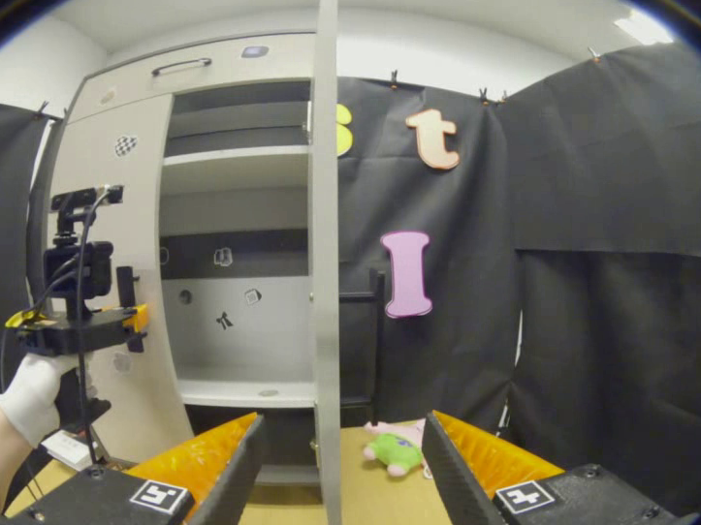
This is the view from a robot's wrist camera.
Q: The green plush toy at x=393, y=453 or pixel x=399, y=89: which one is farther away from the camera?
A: pixel x=399, y=89
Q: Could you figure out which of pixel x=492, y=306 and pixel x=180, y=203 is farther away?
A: pixel x=492, y=306
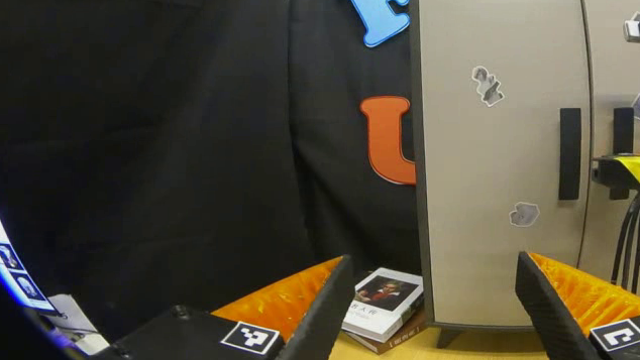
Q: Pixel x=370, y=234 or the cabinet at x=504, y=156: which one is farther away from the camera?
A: pixel x=370, y=234
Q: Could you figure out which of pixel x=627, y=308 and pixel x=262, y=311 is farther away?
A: pixel x=262, y=311
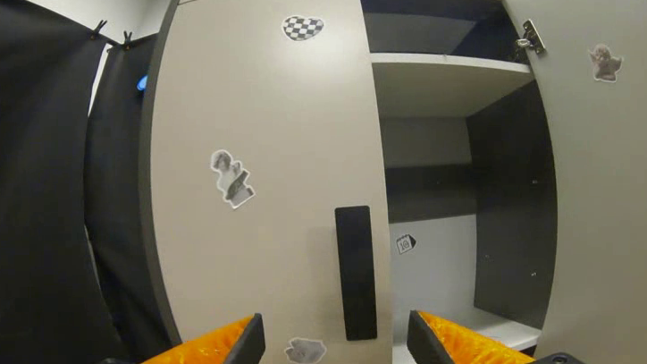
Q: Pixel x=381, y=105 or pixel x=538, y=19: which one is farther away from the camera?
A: pixel x=381, y=105
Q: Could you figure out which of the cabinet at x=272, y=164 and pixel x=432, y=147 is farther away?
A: pixel x=432, y=147
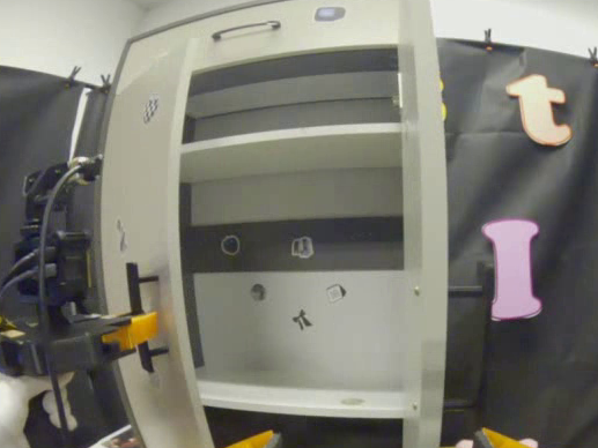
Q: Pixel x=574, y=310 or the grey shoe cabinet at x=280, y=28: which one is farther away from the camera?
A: pixel x=574, y=310
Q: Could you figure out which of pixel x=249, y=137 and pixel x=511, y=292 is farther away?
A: pixel x=511, y=292
